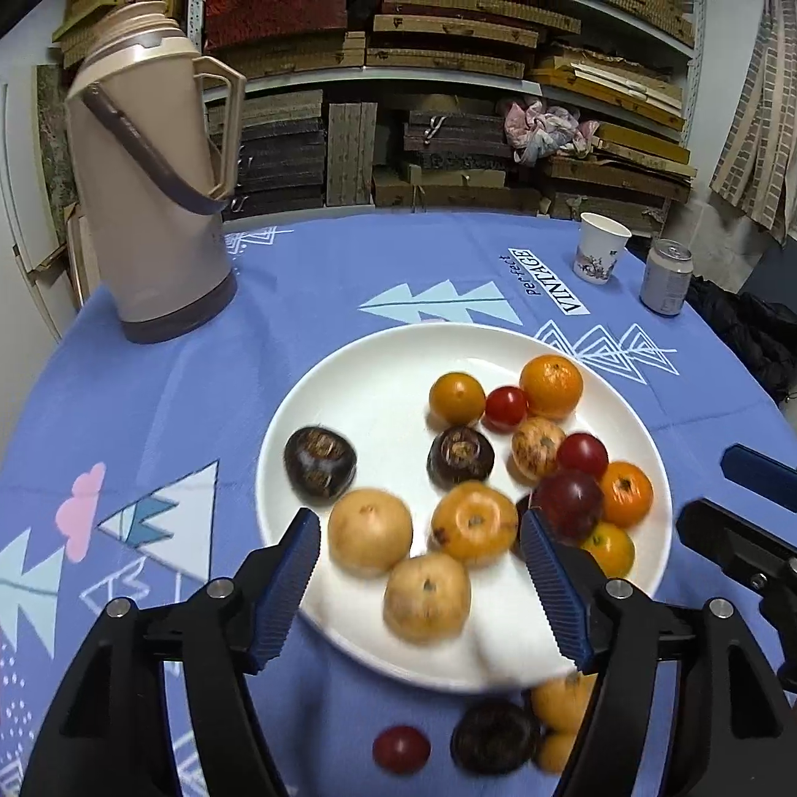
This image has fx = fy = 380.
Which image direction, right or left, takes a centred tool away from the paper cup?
Left.
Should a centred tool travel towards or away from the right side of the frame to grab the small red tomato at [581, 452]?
Towards.
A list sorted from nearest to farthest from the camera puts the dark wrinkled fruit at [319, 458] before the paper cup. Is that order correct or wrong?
Correct.
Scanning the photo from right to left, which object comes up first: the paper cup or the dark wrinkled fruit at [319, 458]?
The paper cup.
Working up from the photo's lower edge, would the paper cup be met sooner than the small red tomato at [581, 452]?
No.
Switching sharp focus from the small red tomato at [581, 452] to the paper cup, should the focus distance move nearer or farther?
Farther.
